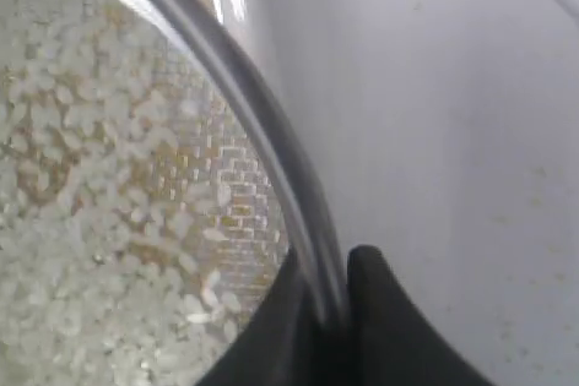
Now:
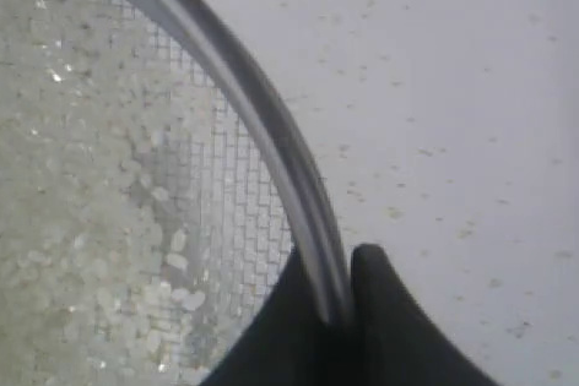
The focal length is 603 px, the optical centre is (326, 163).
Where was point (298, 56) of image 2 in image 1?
[578, 106]
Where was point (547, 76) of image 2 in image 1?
out of view
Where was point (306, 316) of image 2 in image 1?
on the gripper
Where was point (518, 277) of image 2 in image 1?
out of view
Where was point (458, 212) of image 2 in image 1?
out of view
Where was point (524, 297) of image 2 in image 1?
out of view
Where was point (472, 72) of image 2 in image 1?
out of view
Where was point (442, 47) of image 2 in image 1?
out of view
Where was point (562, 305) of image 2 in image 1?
out of view
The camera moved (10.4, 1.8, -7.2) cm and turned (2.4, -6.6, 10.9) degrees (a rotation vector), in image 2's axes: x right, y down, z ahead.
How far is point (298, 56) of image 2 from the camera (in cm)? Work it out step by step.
In image 1: (578, 106)
Lens distortion: small
With the camera's turn undone = (578, 106) rotated by (-2.4, 6.6, -10.9) degrees = (648, 73)
Parallax in x = 648 − 298 = 350 px
Pixels from centre = 648 − 326 = 322 px
Depth = (focal length × move right − pixels from centre × move ahead) / parallax = (603 × 10.4 − 322 × (-7.2)) / 350 = (6271.2 − (-2318.4)) / 350 = 8589.6 / 350 = 24.5 cm
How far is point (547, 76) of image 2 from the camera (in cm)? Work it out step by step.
In image 1: out of view, so can't triangulate
Depth by eye ≈ 22.9 cm
